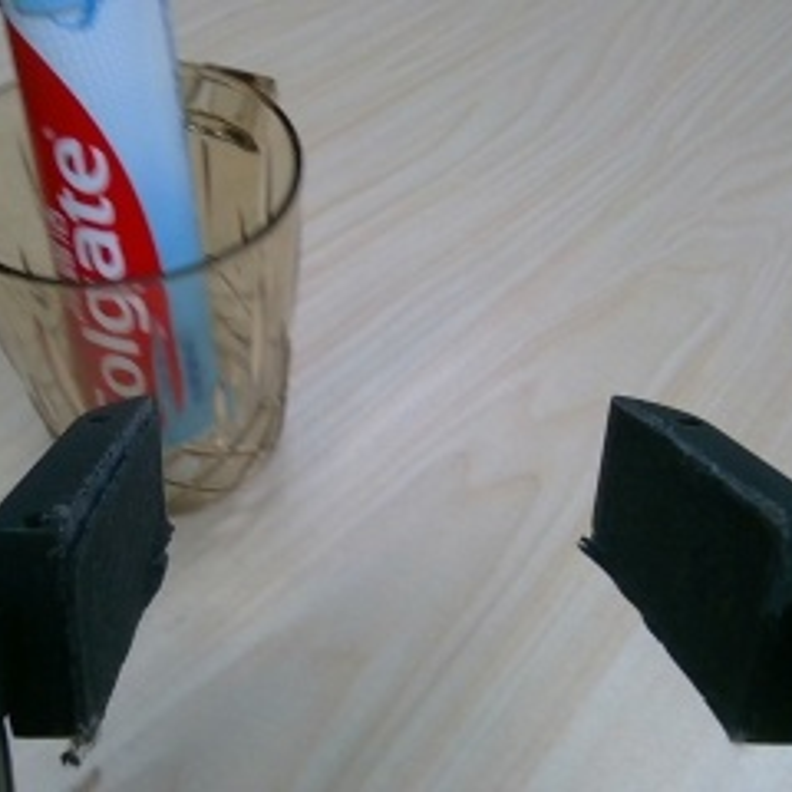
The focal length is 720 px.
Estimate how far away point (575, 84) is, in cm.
36.5
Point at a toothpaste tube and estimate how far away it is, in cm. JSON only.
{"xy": [90, 44], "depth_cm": 13.2}
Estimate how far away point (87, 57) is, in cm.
13.3
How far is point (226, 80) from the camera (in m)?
0.176
